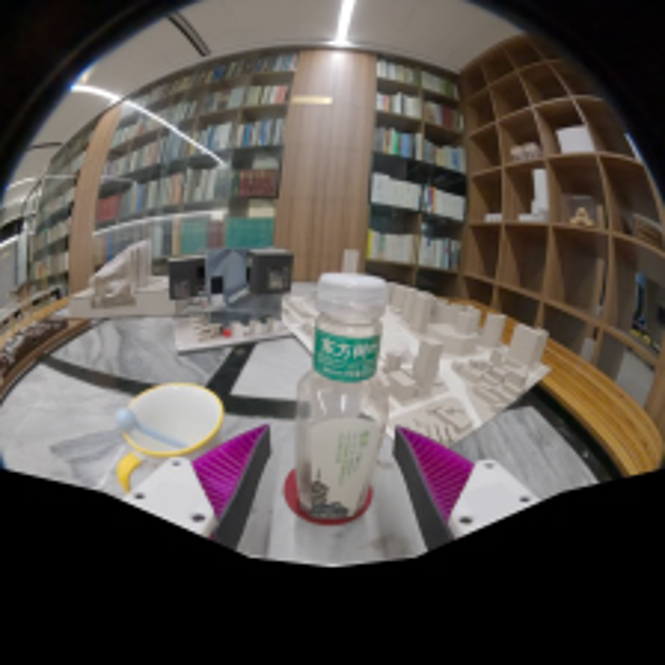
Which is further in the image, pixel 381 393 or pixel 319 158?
pixel 319 158

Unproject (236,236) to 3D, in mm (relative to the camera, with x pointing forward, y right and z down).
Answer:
(2012, -829, -820)

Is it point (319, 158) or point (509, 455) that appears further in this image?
point (319, 158)

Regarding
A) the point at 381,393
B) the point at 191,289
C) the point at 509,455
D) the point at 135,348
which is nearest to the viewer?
the point at 381,393

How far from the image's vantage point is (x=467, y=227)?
2055 mm

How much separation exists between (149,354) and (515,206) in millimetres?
2352

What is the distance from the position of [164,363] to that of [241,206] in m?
2.02

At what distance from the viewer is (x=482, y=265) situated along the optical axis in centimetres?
215.9

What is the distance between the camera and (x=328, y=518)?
0.18 meters

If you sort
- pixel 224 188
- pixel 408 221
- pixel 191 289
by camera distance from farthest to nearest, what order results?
pixel 408 221, pixel 224 188, pixel 191 289

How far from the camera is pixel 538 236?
4.663 feet

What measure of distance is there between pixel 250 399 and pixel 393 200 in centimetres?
211.5

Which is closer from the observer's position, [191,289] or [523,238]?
[191,289]

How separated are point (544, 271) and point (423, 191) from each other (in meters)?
1.27

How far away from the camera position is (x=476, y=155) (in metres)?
1.76

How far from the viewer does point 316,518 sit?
0.19m

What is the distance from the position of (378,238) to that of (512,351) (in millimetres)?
1712

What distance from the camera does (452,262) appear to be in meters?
2.24

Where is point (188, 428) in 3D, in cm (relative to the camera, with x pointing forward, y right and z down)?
(19.0, -12.6, 8.5)

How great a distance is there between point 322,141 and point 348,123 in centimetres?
31.1

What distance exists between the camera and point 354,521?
19.4 cm

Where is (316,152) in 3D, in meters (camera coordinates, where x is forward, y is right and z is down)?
(1.784, -0.139, -1.489)

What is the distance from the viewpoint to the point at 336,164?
1.83m
